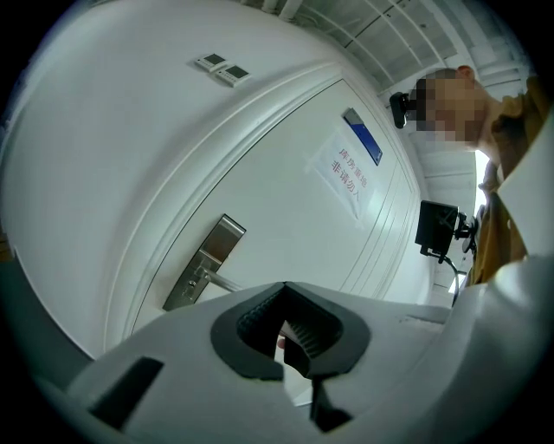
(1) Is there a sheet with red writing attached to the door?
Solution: Yes, a sheet with red writing is attached to the door.
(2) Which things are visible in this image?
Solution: Door, handle, signs, wall switches, gripper, person.
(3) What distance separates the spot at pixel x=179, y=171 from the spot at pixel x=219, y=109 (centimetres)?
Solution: My estimate is 19.4 centimeters.
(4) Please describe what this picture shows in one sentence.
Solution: A wide-angle view shows a black-tipped gripper in front of a closed white door with a metal handle, while a person with a blurred face stands at the right.
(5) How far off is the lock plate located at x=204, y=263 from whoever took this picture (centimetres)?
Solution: Roughly 27.2 centimeters.
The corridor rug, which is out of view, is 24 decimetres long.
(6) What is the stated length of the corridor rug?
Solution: The stated length of the corridor rug is 24 decimetres.
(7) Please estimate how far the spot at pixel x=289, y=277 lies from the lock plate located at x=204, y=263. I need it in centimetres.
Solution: Approximately 24.9 centimeters.
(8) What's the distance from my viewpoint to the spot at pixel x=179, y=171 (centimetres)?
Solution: Its depth is about 24.8 centimeters.
